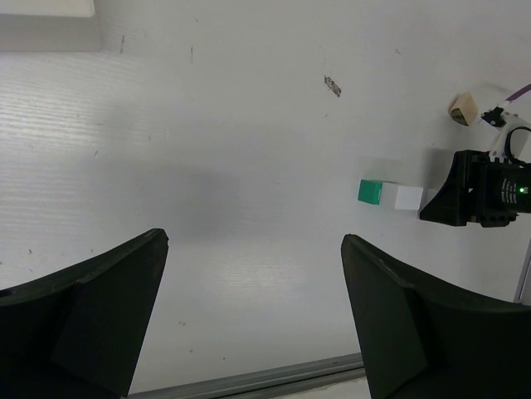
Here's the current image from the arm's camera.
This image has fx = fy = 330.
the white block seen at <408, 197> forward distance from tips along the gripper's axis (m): 0.187
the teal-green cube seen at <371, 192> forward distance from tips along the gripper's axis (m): 0.205
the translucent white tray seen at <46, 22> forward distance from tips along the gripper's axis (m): 0.141
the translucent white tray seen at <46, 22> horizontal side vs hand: left
